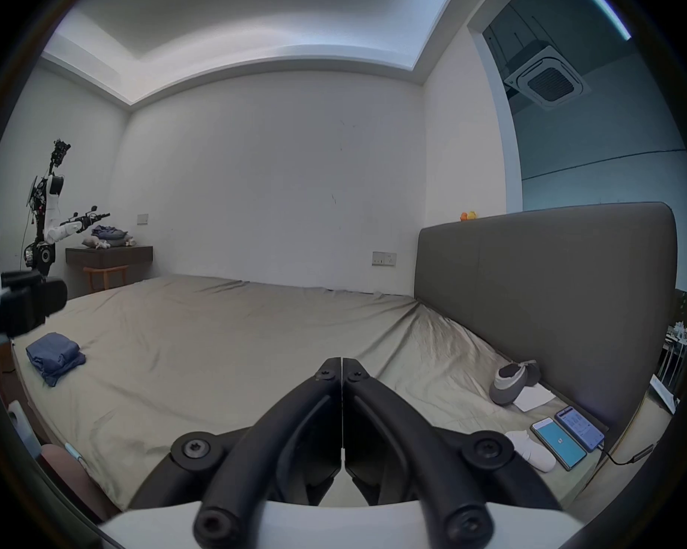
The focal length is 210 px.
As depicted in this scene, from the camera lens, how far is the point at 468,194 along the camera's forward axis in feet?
3.007

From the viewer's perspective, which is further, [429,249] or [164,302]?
[429,249]

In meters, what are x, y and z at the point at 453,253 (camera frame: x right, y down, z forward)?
(0.553, -0.106, 0.966)

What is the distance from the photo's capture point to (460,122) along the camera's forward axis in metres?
0.898

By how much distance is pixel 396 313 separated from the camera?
41.27 inches

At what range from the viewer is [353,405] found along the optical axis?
2.98 inches

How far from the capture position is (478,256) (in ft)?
2.501

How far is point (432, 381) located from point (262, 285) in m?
1.215

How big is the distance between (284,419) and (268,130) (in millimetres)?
1797

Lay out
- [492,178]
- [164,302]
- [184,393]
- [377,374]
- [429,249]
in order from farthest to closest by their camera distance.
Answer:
[429,249]
[164,302]
[492,178]
[377,374]
[184,393]

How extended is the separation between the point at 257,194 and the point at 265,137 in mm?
471

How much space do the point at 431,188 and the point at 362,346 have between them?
47.91 inches

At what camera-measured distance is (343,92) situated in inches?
51.13

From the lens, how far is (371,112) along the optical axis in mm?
1337

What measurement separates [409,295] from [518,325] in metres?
1.030

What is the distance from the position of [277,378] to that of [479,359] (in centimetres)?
61.8

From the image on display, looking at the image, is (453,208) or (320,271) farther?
(320,271)

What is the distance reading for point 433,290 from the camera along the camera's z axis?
3.853 ft

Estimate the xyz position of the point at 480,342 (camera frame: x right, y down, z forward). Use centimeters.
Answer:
(53.0, 26.3, 68.2)

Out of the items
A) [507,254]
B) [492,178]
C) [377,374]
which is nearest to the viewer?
[377,374]

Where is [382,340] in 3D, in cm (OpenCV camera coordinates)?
(13.7, 23.5, 71.5)

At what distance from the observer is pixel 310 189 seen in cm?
140.6

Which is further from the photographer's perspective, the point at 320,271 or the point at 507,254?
the point at 320,271
